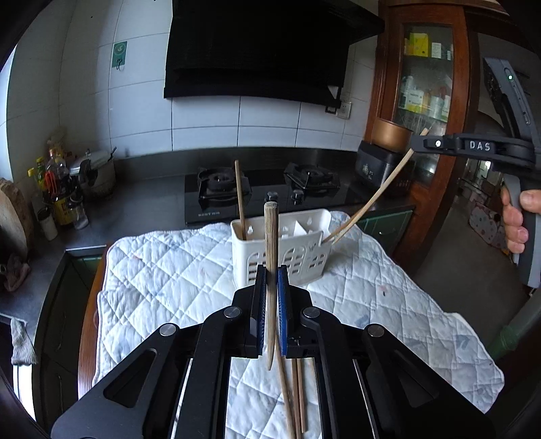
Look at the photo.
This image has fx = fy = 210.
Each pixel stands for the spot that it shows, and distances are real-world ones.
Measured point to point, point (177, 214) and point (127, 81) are 27.5 inches apart.
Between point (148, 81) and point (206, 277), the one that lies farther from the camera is point (148, 81).
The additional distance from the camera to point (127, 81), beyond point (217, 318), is 21.2 inches.
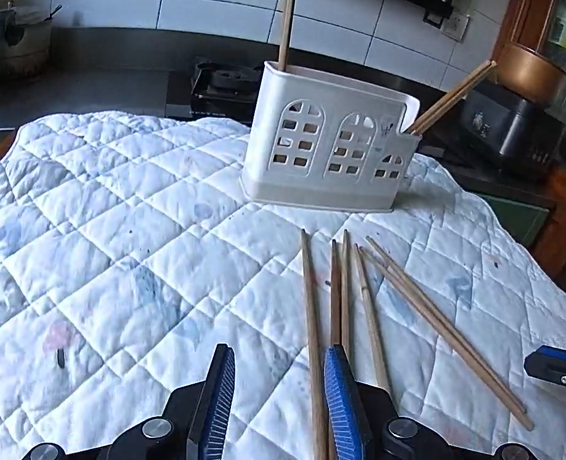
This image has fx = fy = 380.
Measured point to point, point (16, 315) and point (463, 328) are 14.5 inches apart.
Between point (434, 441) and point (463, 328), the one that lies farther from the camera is point (463, 328).
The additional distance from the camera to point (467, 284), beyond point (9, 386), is 8.2 inches.
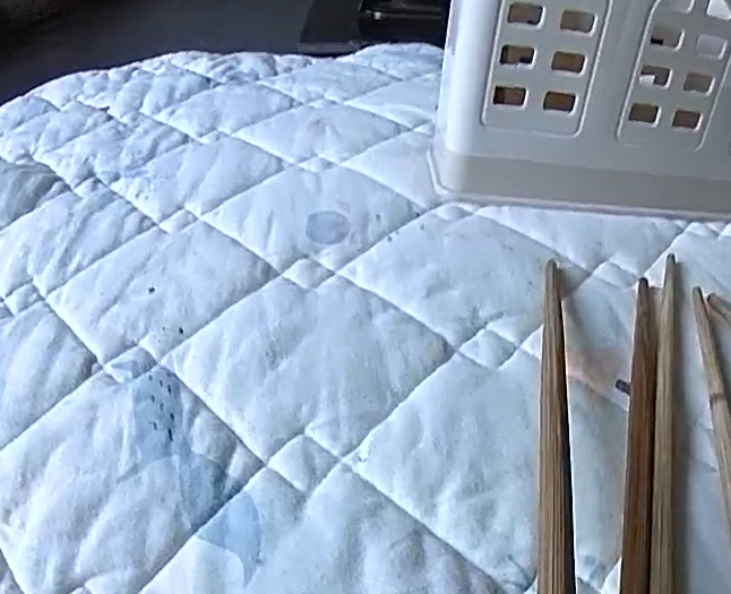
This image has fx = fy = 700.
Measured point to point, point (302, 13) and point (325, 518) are 27.4 inches apart.
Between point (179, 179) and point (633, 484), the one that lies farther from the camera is point (179, 179).
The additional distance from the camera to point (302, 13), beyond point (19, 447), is 21.8 inches.
